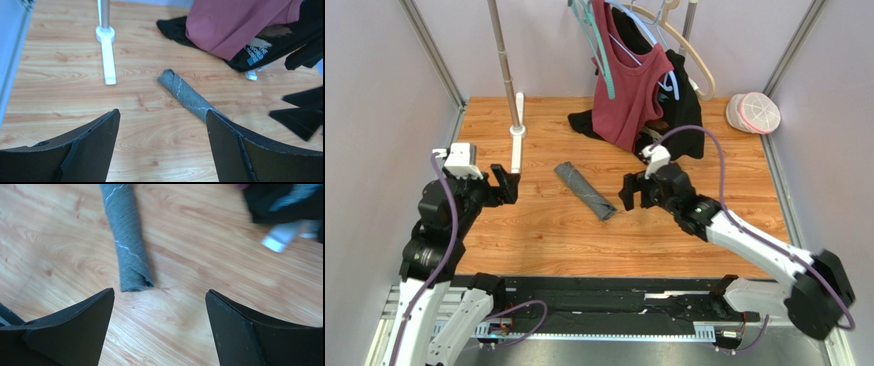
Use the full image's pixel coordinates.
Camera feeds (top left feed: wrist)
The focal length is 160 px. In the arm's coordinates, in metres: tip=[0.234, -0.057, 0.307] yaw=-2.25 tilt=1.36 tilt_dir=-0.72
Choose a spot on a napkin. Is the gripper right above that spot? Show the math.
Napkin: pixel (185, 92)
Spot straight below the gripper: (139, 153)
Offset right in the picture ≈ 0.119 m
Offset up in the picture ≈ 0.167 m
Picture right, in the arm's axes = (cos(yaw), sin(yaw)) = (cos(-2.25), sin(-2.25)) = (-0.628, -0.778)
Picture up, in the arm's axes = (-sin(yaw), cos(yaw)) = (0.778, -0.628)
Move = offset right × picture right + offset up × picture up = 0.119 × (-0.628, -0.778) + 0.167 × (0.778, -0.628) = (0.055, -0.197) m
Target = tip + move = (0.234, -0.057) + (0.055, -0.197) = (0.289, -0.254) m
Distance to move = √(0.055² + (-0.197)²) = 0.205 m
Lined up (within 0.02 m)? 0.205 ≥ 0.02, so no
